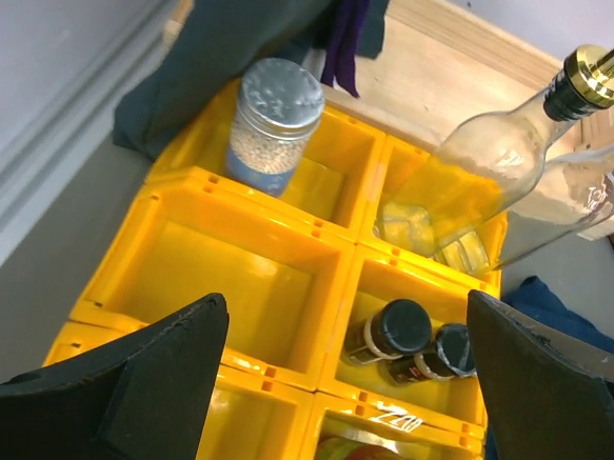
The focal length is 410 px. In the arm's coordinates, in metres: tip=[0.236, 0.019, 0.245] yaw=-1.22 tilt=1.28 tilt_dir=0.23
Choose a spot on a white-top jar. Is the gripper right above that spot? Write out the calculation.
White-top jar: pixel (279, 102)
Where the gripper would land: (249, 365)
Offset right in the picture ≈ -0.017 m, ignoring height (the point only appears right of the landing spot because of the viewpoint)
Offset up in the picture ≈ 0.150 m
Picture right, in the arm's axes = (cos(yaw), sin(yaw)) = (cos(-1.22), sin(-1.22)) = (0.344, -0.939)
Picture up, in the arm's axes = (-sin(yaw), cos(yaw)) = (0.939, 0.344)
Move = offset right × picture right + offset up × picture up = -0.017 × (0.344, -0.939) + 0.150 × (0.939, 0.344) = (0.135, 0.068) m
New position = tip + move = (0.236, 0.019) + (0.135, 0.068) = (0.371, 0.087) m
Distance to move = √(0.135² + 0.068²) = 0.151 m
Lined up (within 0.02 m)? 0.151 ≥ 0.02, so no
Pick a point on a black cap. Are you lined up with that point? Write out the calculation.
Black cap: pixel (401, 328)
Where the gripper would land: (249, 365)
Offset right in the picture ≈ 0.091 m
Offset up in the picture ≈ 0.018 m
Picture right, in the arm's axes = (cos(yaw), sin(yaw)) = (cos(-1.22), sin(-1.22)) = (0.344, -0.939)
Picture up, in the arm's axes = (-sin(yaw), cos(yaw)) = (0.939, 0.344)
Move = offset right × picture right + offset up × picture up = 0.091 × (0.344, -0.939) + 0.018 × (0.939, 0.344) = (0.048, -0.079) m
New position = tip + move = (0.236, 0.019) + (0.048, -0.079) = (0.284, -0.060) m
Distance to move = √(0.048² + (-0.079)²) = 0.092 m
Lined up (within 0.02 m)? 0.092 ≥ 0.02, so no
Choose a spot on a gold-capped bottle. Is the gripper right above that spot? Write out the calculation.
Gold-capped bottle: pixel (488, 163)
Where the gripper would land: (249, 365)
Offset right in the picture ≈ 0.114 m
Offset up in the picture ≈ 0.111 m
Picture right, in the arm's axes = (cos(yaw), sin(yaw)) = (cos(-1.22), sin(-1.22)) = (0.344, -0.939)
Picture up, in the arm's axes = (-sin(yaw), cos(yaw)) = (0.939, 0.344)
Move = offset right × picture right + offset up × picture up = 0.114 × (0.344, -0.939) + 0.111 × (0.939, 0.344) = (0.143, -0.069) m
New position = tip + move = (0.236, 0.019) + (0.143, -0.069) = (0.379, -0.050) m
Distance to move = √(0.143² + (-0.069)²) = 0.159 m
Lined up (within 0.02 m)? 0.159 ≥ 0.02, so no
